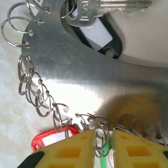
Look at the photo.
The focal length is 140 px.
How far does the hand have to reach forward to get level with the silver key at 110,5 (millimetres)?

approx. 28 millimetres

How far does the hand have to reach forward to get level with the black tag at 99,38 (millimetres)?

approx. 29 millimetres

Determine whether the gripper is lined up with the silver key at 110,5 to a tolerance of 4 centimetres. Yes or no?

no

